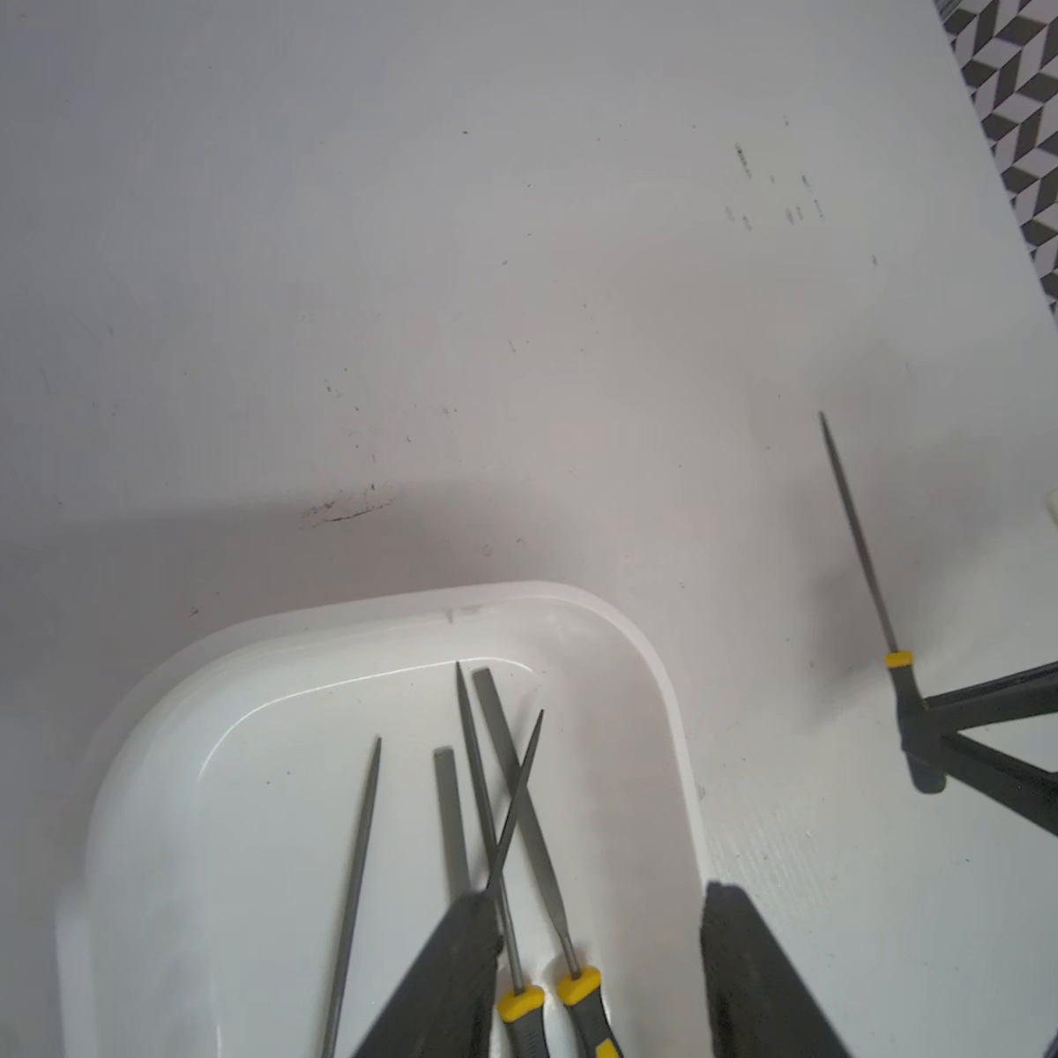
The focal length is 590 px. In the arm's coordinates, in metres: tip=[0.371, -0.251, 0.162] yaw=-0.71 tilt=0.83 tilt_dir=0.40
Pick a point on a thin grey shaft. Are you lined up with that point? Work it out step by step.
Thin grey shaft: at (860, 540)
Where the gripper would land if it went straight down: (382, 785)
Error right in the picture ≈ 0.279 m
Error up in the picture ≈ 0.123 m
Picture right, in the arm's axes = (cos(yaw), sin(yaw)) = (cos(-0.71), sin(-0.71)) = (0.758, -0.652)
Picture up, in the arm's axes = (-sin(yaw), cos(yaw)) = (0.652, 0.758)
Move = error right × picture right + error up × picture up = 0.279 × (0.758, -0.652) + 0.123 × (0.652, 0.758) = (0.292, -0.089) m
Goal = tip + move = (0.371, -0.251) + (0.292, -0.089) = (0.663, -0.340) m
Length of the move = √(0.292² + (-0.089)²) = 0.305 m
Lined up (within 0.02 m)? 0.305 ≥ 0.02, so no
